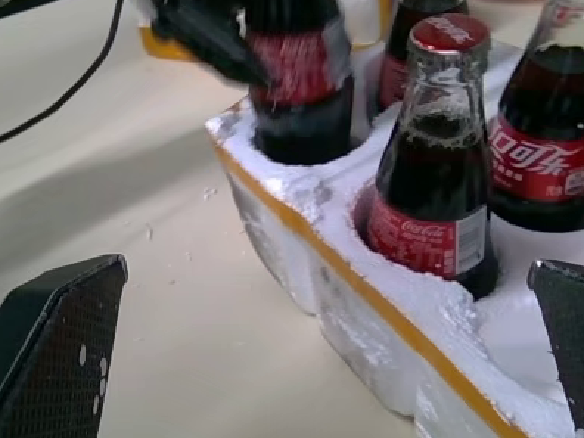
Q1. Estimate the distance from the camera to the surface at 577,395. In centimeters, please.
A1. 9.0 centimeters from the camera.

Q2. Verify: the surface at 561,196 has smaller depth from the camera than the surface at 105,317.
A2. No

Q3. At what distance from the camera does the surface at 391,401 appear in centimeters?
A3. The surface at 391,401 sits about 28.6 centimeters away.

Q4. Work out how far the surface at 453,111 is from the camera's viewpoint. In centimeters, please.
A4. The surface at 453,111 sits about 21.5 centimeters away.

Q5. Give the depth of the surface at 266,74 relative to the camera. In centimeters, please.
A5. 27.6 centimeters or so.

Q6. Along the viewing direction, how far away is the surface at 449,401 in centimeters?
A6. Maybe 22.2 centimeters.

